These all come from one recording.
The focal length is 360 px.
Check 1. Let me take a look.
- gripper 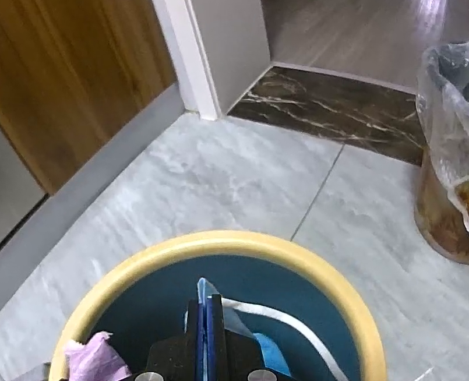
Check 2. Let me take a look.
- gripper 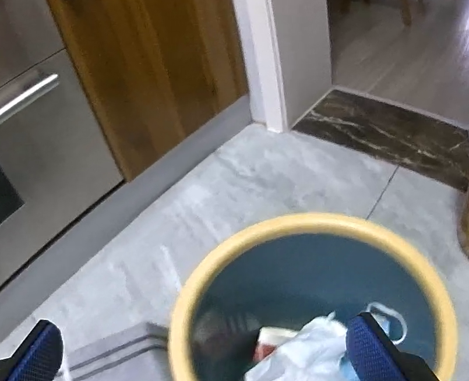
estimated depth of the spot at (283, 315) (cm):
46
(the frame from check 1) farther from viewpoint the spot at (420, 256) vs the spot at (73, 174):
spot at (73, 174)
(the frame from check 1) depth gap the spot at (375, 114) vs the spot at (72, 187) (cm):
11
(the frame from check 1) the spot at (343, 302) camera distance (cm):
26
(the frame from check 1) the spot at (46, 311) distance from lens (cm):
58
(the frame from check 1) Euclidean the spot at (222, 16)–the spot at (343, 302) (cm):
73
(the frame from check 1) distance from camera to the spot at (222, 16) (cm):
78
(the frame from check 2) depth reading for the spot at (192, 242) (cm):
72
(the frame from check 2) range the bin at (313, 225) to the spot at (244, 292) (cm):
11
